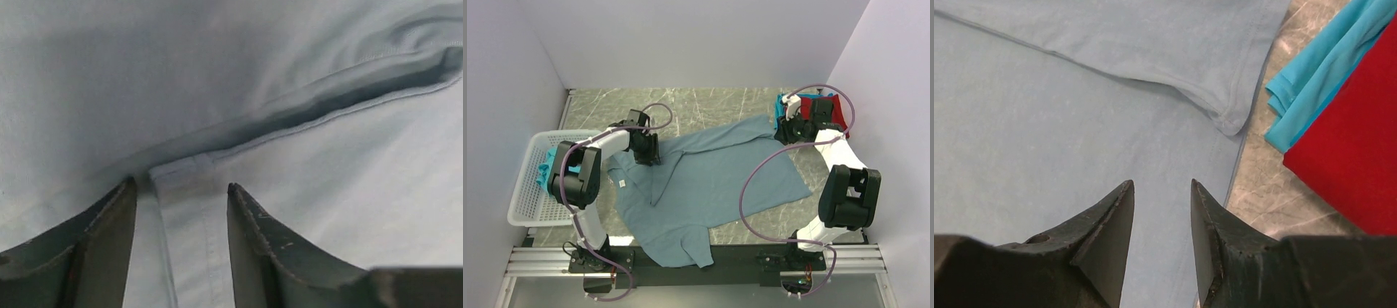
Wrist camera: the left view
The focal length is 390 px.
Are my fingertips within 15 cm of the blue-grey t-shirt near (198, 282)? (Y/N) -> Y.
